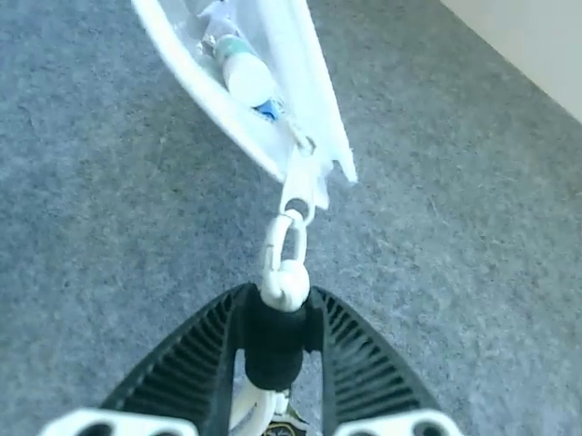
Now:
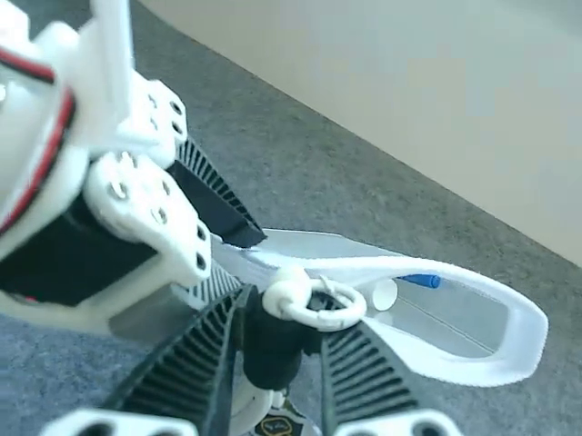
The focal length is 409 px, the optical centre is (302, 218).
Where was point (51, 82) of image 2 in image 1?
out of view
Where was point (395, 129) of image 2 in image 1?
out of view
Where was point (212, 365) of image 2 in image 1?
on the gripper
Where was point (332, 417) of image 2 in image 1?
on the gripper
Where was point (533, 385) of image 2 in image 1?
out of view
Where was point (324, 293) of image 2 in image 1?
on the gripper
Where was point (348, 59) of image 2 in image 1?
out of view
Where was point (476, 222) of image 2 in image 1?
out of view
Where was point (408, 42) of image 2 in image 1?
out of view
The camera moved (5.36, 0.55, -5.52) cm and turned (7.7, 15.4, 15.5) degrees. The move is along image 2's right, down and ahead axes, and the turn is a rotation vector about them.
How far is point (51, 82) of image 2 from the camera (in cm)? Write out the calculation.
Same point in image 1: out of view, so can't triangulate
Estimated depth ≈ 8.7 cm
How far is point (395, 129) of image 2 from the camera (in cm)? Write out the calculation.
Same point in image 1: out of view, so can't triangulate
Estimated depth ≈ 51.3 cm
